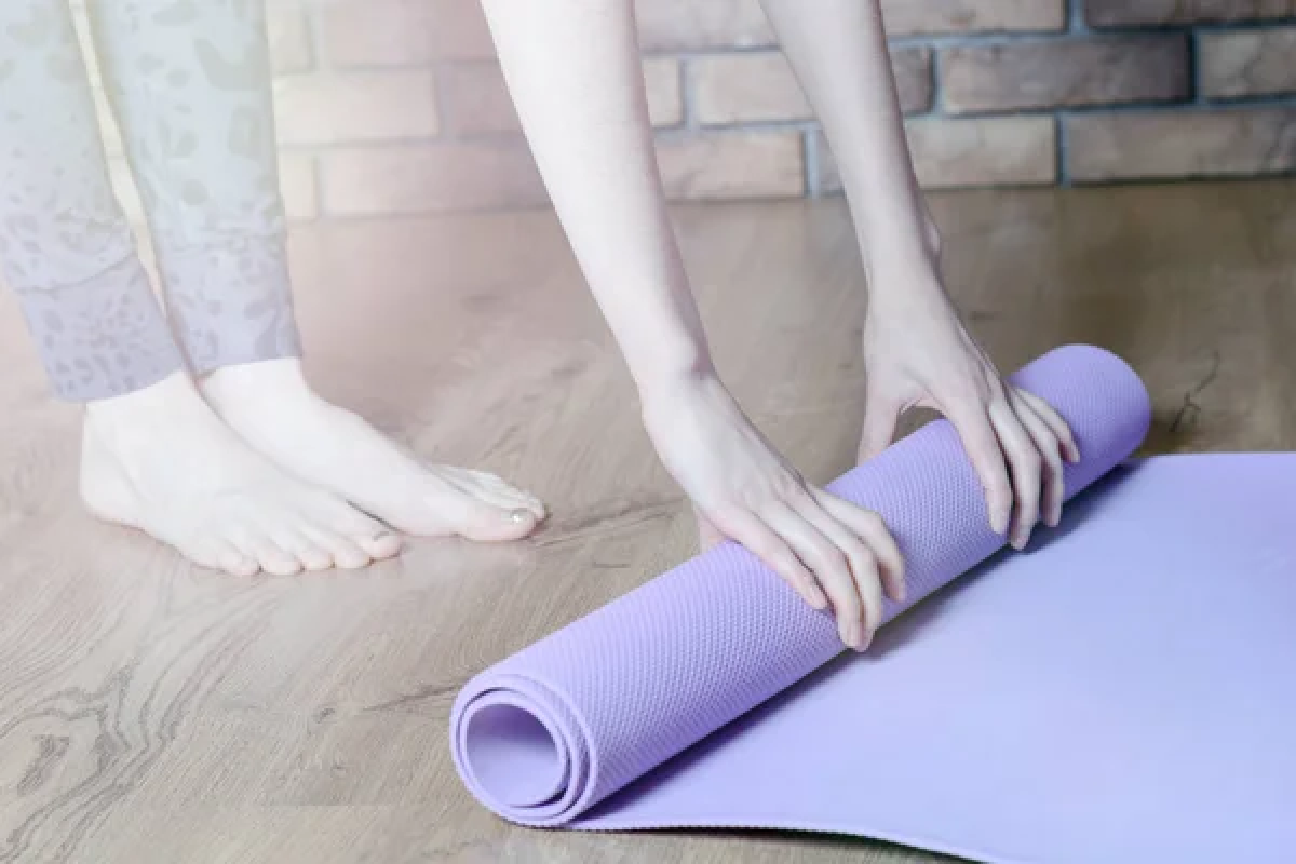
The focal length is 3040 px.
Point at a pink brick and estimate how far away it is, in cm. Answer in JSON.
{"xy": [1063, 72], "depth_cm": 248.3}
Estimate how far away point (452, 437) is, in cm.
188.6
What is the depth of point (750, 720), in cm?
143.6
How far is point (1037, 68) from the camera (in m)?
2.486
